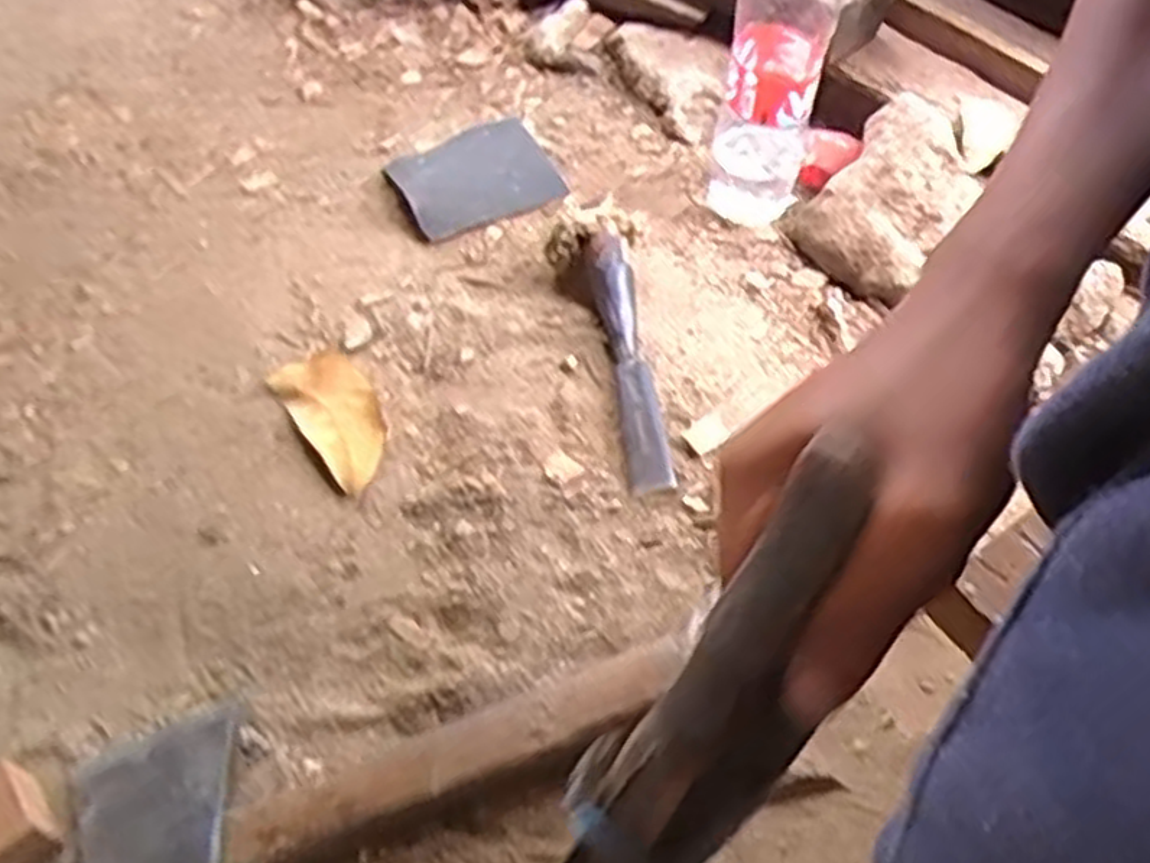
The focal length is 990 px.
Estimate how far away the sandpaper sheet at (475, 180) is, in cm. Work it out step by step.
Edges: (405, 208), (544, 151)
Physical size ≈ 11.2 cm
Size in the image = √((544 - 405)² + (208 - 151)²) = 150 px
Depth = focal length × physical size / size in the image = 990 × 11.2 / 150 = 73.9 cm
